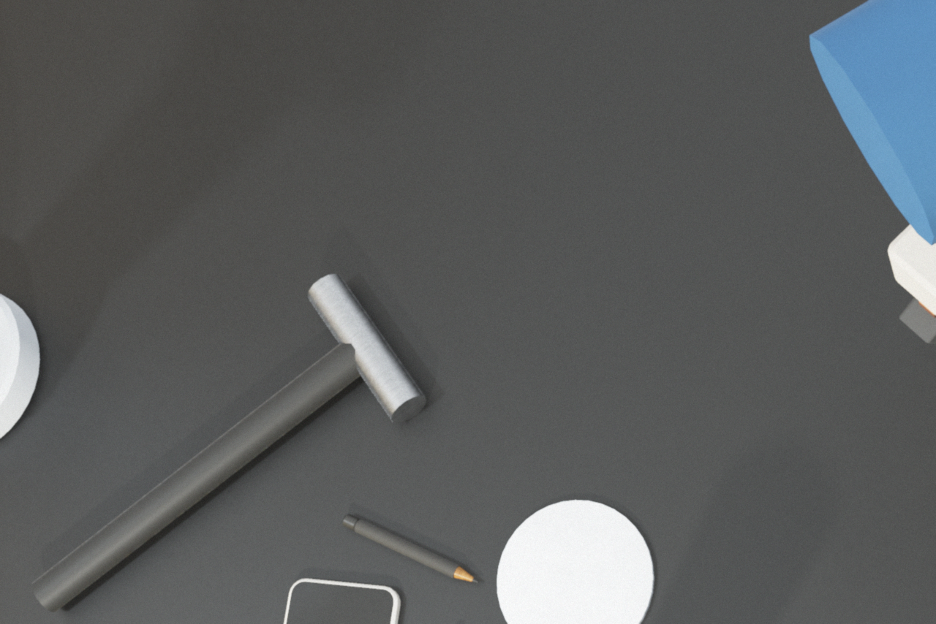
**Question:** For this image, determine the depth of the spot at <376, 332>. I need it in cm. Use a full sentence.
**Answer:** From the lens, the spot at <376, 332> is about 119.4 centimeters away.

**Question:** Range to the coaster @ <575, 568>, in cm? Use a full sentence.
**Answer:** The coaster @ <575, 568> has a depth from the camera of 111.7 centimeters.

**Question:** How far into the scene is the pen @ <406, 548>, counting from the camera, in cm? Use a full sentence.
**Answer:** The distance from the camera to the pen @ <406, 548> is 115.0 centimeters.

